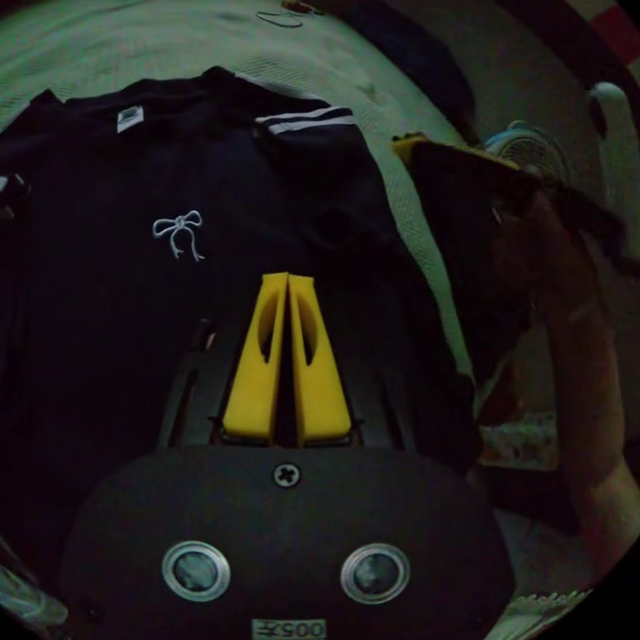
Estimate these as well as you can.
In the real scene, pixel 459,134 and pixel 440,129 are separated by 287mm, point to point.
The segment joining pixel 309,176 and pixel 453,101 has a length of 1141mm.
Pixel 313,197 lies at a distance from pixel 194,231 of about 126mm.
